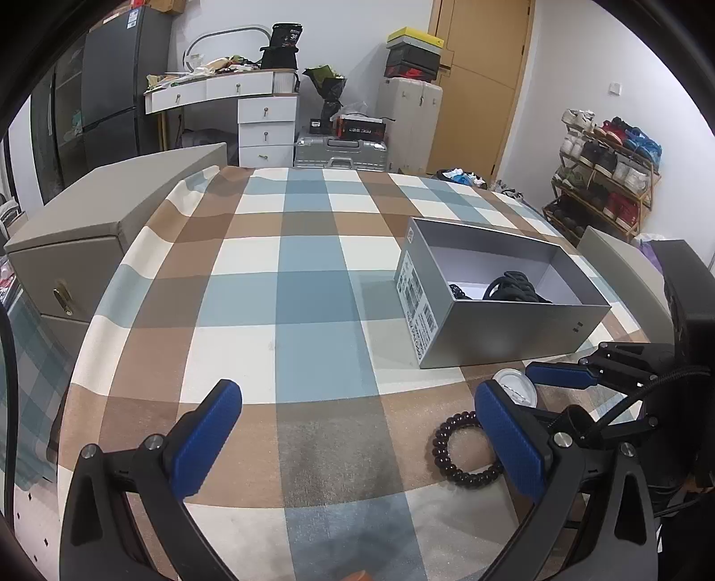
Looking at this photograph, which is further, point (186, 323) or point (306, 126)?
point (306, 126)

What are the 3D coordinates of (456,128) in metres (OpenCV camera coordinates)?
(0.777, -1.406, 1.749)

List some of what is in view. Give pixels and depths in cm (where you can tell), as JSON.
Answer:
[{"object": "grey box", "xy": [505, 331], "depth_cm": 15.9}, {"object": "white round badge", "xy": [516, 387], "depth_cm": 17.3}, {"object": "checked tablecloth", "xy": [286, 313], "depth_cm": 20.2}, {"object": "dark bead bracelet", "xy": [465, 452]}]

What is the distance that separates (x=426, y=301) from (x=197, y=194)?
0.350 meters

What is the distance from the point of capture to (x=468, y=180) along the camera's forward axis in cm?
108.4

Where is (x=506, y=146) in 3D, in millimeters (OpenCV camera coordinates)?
(1300, -1385, 1848)

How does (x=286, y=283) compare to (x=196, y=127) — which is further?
(x=196, y=127)

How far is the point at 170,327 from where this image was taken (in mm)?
174

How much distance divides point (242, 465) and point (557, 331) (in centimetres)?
23.5

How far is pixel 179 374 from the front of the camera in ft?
0.490

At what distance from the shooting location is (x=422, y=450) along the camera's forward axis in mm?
139

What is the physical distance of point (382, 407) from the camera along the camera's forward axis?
0.516 feet

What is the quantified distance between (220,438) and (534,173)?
2.384 metres

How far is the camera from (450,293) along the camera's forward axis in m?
0.143

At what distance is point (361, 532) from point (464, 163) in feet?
8.040

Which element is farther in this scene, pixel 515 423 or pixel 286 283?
pixel 286 283

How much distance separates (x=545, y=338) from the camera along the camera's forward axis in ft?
0.584

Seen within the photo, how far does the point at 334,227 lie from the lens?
305 millimetres
